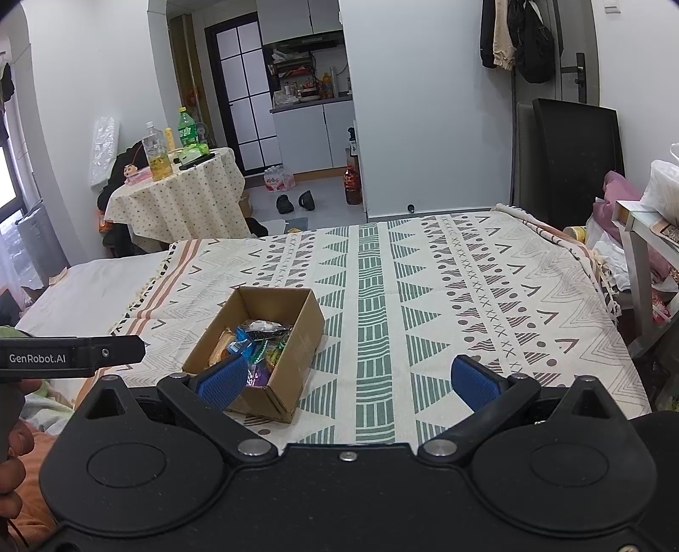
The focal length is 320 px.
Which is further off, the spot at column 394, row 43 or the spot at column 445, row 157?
spot at column 445, row 157
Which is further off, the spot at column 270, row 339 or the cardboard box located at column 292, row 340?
spot at column 270, row 339
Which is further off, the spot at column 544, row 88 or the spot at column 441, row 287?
spot at column 544, row 88
